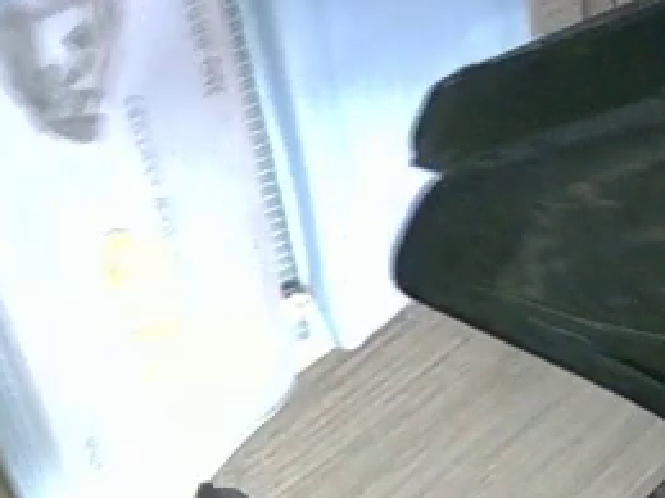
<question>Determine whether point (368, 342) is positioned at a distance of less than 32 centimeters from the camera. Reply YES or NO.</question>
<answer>YES.</answer>
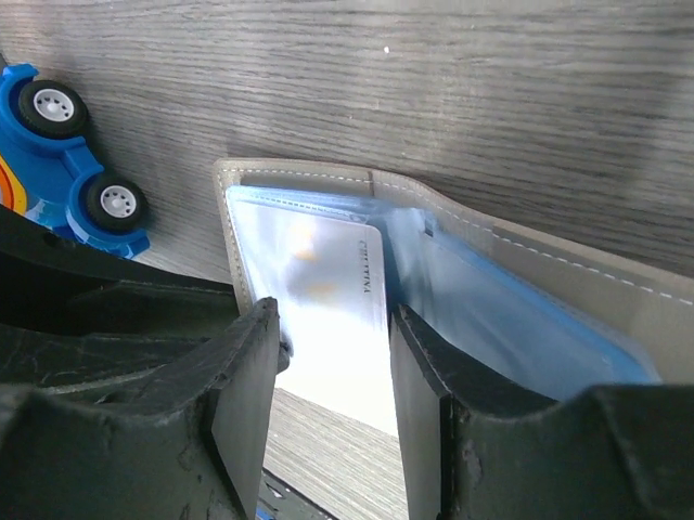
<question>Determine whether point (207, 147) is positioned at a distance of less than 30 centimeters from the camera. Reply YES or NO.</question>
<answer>YES.</answer>
